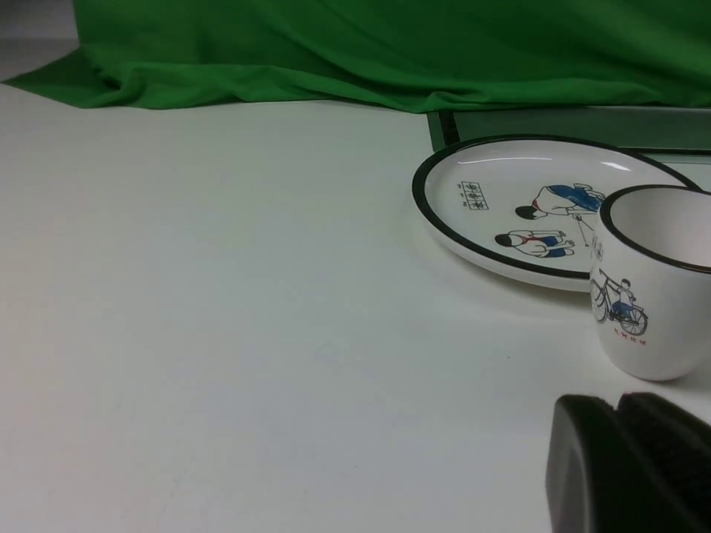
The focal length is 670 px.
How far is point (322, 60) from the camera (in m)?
0.619
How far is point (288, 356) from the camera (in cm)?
33.5
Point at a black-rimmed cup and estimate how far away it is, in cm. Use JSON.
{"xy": [683, 277], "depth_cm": 26.9}
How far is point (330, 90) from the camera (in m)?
0.621
